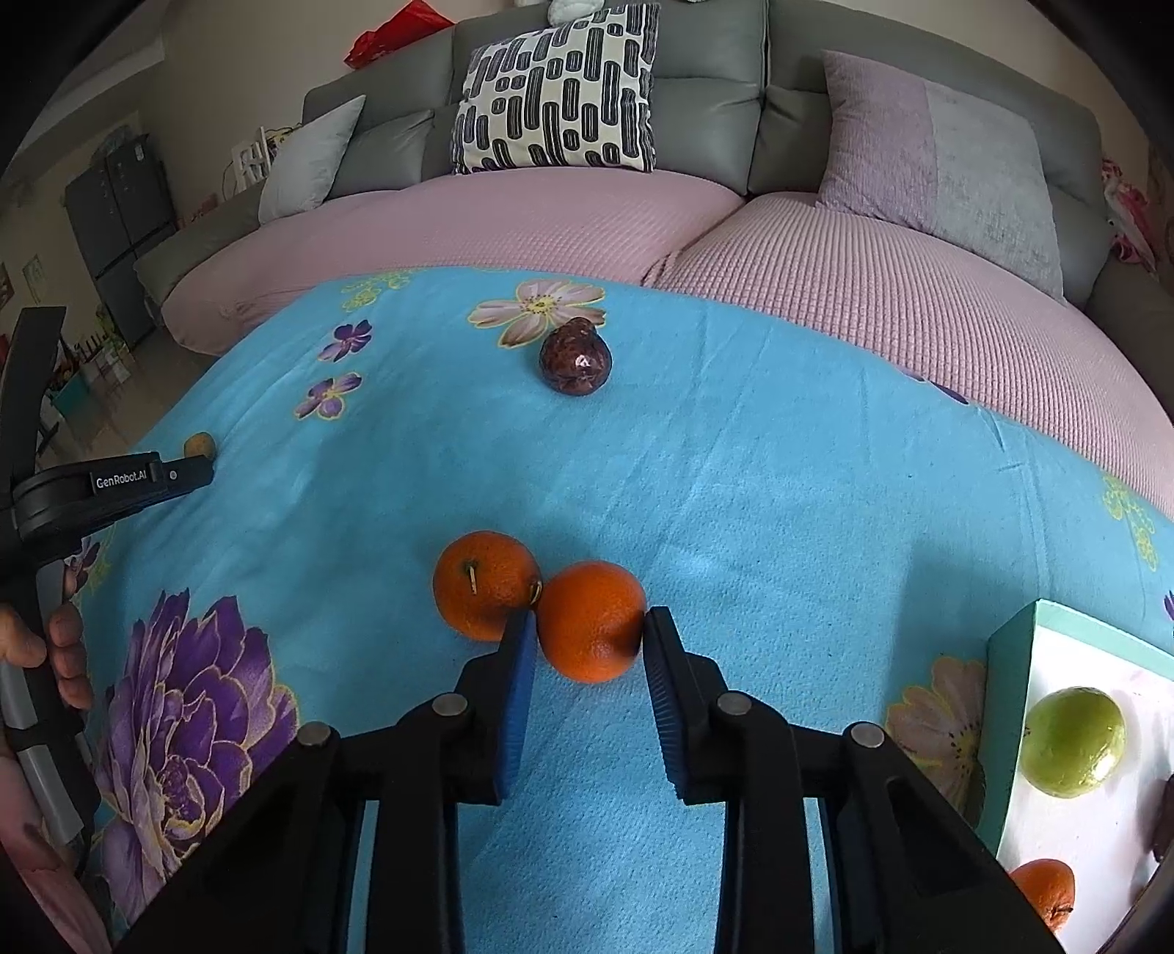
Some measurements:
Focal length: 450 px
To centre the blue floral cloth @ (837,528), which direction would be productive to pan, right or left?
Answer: Right
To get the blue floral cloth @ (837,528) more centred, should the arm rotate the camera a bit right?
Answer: Yes
